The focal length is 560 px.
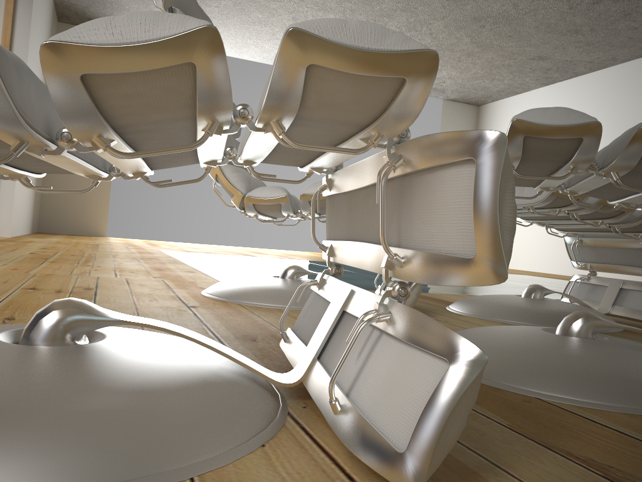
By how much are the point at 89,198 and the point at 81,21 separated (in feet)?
6.67

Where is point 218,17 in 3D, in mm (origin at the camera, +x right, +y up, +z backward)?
(-1089, 2198, -5906)

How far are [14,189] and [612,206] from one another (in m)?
4.36

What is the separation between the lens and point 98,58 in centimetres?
38

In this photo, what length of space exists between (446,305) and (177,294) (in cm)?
94

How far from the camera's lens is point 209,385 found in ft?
1.88

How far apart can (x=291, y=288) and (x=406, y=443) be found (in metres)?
1.20

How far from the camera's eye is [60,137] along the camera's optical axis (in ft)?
1.62

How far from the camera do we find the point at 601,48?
5.88 m

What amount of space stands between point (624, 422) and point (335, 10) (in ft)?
17.4

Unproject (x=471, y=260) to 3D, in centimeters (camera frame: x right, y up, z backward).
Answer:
(12, -3, -45)

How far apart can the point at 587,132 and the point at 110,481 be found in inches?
28.5

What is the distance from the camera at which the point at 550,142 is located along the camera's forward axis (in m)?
0.81

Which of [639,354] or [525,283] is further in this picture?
[525,283]

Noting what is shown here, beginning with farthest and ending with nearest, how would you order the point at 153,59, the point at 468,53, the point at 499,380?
1. the point at 468,53
2. the point at 499,380
3. the point at 153,59

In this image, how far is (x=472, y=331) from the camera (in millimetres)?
1071

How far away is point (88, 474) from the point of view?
16.3 inches

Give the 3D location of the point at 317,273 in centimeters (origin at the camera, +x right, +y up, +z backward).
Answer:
(-1, -16, -178)

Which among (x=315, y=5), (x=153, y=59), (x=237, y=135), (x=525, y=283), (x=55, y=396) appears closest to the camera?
(x=153, y=59)

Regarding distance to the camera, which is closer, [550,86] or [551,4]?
[551,4]

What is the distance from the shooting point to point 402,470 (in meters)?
0.43

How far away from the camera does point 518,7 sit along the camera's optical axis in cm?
507
